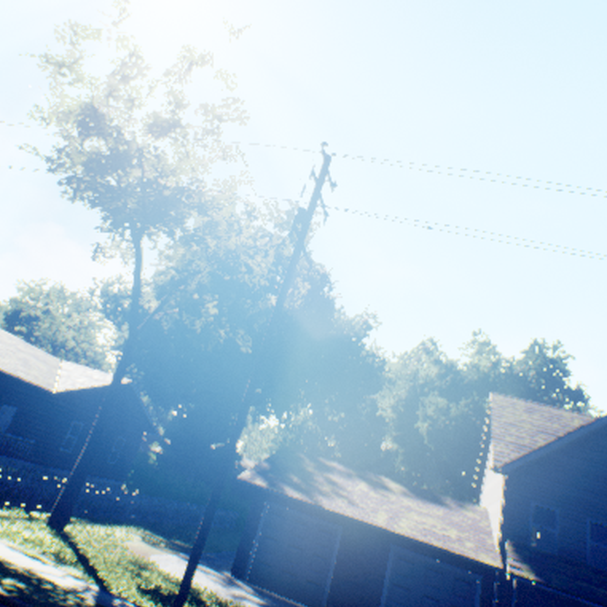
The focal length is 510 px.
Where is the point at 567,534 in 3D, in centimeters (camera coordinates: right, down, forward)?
(1012, 861, 2141)

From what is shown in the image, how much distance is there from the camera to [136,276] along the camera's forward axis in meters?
23.1

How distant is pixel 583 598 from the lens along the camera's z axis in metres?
19.6

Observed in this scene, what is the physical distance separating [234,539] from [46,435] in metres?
15.6

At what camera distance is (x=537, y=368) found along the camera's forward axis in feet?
205

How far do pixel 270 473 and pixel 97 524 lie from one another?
302 inches

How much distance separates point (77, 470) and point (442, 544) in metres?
14.1

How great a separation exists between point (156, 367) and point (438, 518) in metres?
31.8

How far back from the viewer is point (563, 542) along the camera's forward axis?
21.4 m

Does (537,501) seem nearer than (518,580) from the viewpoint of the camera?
No

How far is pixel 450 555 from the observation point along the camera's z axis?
2194 centimetres

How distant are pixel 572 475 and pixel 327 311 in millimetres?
33074

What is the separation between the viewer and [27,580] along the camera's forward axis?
12521 mm

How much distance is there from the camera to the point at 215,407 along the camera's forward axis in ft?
164

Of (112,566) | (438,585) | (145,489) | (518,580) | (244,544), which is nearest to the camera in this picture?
(112,566)

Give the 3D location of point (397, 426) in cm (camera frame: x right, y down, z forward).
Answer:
(1077, 1359, 6210)

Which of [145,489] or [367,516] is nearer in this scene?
[367,516]

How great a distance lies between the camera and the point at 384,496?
25.2 meters

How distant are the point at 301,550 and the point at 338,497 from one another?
249cm

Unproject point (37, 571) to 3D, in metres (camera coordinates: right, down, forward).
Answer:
(-6.50, 6.36, 13.53)

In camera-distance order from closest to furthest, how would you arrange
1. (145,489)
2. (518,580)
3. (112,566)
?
(112,566)
(518,580)
(145,489)

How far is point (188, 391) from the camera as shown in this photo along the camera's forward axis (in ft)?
160
